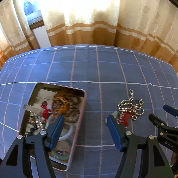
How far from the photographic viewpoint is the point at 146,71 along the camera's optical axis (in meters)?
0.29

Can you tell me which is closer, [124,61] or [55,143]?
[55,143]

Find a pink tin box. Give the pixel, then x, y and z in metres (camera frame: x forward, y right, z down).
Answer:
(81,116), at (0.172, -0.017, 0.059)

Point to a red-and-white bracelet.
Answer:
[123, 117]

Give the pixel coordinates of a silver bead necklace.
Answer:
(132, 105)

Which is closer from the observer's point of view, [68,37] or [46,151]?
[46,151]

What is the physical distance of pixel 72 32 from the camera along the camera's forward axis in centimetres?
52.0

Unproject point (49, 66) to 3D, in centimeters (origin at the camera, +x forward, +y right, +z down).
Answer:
(29.3, -15.0, -8.8)

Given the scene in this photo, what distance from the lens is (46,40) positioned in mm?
673

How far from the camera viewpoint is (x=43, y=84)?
216 millimetres

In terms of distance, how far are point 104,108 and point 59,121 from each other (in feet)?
0.51

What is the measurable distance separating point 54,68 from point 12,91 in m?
0.21

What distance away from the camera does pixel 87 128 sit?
0.20m

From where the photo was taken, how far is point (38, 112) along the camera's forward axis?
17.9 cm

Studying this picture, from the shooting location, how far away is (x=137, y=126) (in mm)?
198

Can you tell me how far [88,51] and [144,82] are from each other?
25.3 cm

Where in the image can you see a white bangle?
(69, 134)

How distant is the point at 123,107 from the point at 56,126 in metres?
0.20

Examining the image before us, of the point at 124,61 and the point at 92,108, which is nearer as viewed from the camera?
the point at 92,108

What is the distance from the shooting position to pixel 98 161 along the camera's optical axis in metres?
0.15

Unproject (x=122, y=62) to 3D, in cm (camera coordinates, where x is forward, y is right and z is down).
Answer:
(30.8, 13.4, -10.9)
